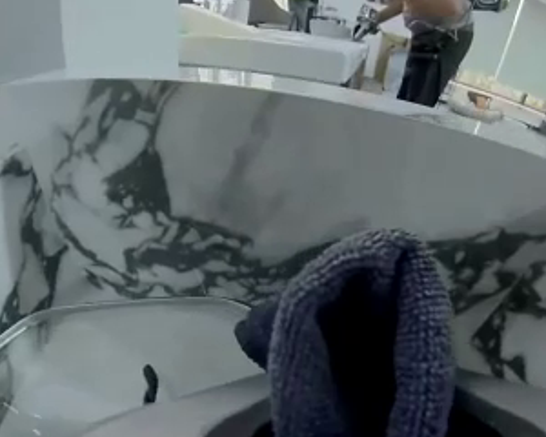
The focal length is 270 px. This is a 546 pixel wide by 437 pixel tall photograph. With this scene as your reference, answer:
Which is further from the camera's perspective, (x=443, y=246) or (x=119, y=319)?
(x=119, y=319)

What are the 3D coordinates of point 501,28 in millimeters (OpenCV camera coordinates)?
(3074, -2943, 2623)

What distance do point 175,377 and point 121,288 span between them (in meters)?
0.090

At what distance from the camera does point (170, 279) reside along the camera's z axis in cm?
19.3

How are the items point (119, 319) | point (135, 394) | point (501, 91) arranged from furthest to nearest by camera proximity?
point (501, 91) → point (119, 319) → point (135, 394)

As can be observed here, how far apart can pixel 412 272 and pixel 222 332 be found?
16.9 centimetres

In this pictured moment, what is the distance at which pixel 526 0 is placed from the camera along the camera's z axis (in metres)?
2.224

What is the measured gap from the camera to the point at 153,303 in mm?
218

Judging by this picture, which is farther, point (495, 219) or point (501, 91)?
point (501, 91)

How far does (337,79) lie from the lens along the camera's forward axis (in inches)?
16.02

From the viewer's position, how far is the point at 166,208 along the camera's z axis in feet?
0.498

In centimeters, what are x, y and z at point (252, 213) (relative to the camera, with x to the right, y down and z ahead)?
(-1.0, -0.2, 13.6)

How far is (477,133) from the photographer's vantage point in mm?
81

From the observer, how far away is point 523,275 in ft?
0.340

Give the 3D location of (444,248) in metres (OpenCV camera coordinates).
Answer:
(0.081, 0.015, 0.113)

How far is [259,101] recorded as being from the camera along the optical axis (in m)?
0.102

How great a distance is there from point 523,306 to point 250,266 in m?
0.153

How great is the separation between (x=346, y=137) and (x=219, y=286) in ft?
0.415

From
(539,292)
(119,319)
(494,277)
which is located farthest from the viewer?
(119,319)

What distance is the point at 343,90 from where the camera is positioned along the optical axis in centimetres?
10.6

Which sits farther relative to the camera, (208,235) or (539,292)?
(208,235)

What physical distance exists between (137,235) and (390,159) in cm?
15.3

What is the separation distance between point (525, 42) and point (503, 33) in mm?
376
